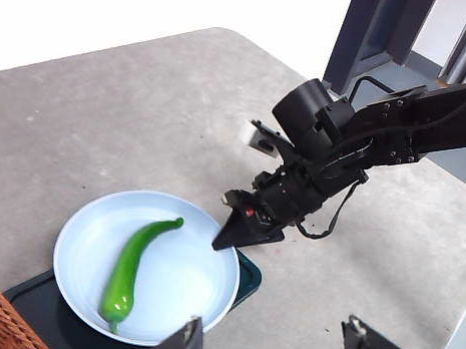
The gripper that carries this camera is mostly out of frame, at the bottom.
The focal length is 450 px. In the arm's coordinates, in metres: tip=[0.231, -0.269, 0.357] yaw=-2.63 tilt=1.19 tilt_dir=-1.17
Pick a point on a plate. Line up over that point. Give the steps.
Plate: pixel (192, 280)
Where the gripper would land: below the image
Offset right in the image ≈ -0.016 m
Offset up in the image ≈ 0.292 m
Image right, in the arm's axes = (cos(yaw), sin(yaw)) = (cos(-2.63), sin(-2.63)) = (-0.872, -0.490)
Image up, in the arm's axes = (-sin(yaw), cos(yaw)) = (0.490, -0.872)
Move = offset right × image right + offset up × image up = -0.016 × (-0.872, -0.490) + 0.292 × (0.490, -0.872) = (0.157, -0.247) m
New position = tip + move = (0.231, -0.269) + (0.157, -0.247) = (0.388, -0.516) m
Distance to move = √(0.157² + (-0.247)²) = 0.293 m
Lined up to begin with (within 0.02 m)? 0.293 ≥ 0.02, so no
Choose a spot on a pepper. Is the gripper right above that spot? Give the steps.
Pepper: pixel (132, 268)
Where the gripper would land: below the image
Offset right in the image ≈ -0.086 m
Offset up in the image ≈ 0.284 m
Image right, in the arm's axes = (cos(yaw), sin(yaw)) = (cos(-2.63), sin(-2.63)) = (-0.872, -0.490)
Image up, in the arm's axes = (-sin(yaw), cos(yaw)) = (0.490, -0.872)
Move = offset right × image right + offset up × image up = -0.086 × (-0.872, -0.490) + 0.284 × (0.490, -0.872) = (0.214, -0.206) m
New position = tip + move = (0.231, -0.269) + (0.214, -0.206) = (0.445, -0.475) m
Distance to move = √(0.214² + (-0.206)²) = 0.297 m
Lined up (within 0.02 m)? 0.297 ≥ 0.02, so no
